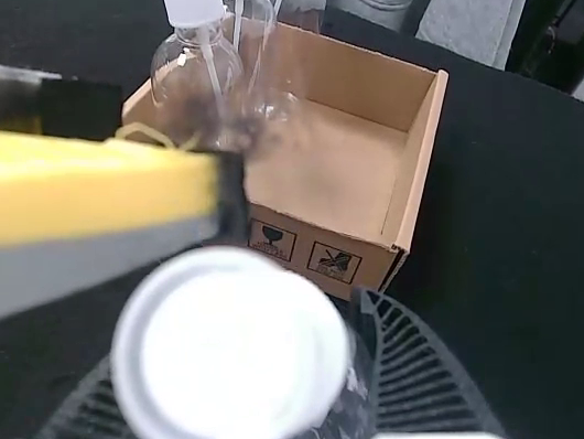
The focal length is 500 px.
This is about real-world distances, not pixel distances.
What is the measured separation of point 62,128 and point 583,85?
1992mm

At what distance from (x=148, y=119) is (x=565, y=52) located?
167.9cm

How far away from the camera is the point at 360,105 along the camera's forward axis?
1.110 feet

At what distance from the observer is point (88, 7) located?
0.379 meters

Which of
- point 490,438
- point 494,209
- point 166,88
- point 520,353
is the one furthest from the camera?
point 494,209

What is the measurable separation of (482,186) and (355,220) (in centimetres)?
9.4

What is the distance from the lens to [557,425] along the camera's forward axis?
23.4 cm

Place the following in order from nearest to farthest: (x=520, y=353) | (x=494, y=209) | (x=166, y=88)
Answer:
(x=166, y=88) → (x=520, y=353) → (x=494, y=209)

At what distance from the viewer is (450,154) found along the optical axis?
0.337 m

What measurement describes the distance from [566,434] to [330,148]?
0.650 feet

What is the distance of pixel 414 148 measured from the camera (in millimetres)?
281

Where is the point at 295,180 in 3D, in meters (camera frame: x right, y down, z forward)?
(0.002, -0.024, 0.302)

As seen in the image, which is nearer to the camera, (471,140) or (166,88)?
(166,88)

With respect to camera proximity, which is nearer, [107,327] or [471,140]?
[107,327]

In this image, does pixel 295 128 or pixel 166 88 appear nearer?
pixel 166 88

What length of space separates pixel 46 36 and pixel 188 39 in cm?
20.3

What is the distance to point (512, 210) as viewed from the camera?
314 mm

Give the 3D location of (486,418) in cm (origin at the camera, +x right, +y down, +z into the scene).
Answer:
(3.3, 3.4, 8.7)

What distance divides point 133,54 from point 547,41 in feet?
4.987

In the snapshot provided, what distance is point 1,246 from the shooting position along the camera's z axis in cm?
5.5

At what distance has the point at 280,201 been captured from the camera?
0.291m

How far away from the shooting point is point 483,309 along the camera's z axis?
267 mm

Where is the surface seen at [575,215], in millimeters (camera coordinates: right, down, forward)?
(178, -2, 319)
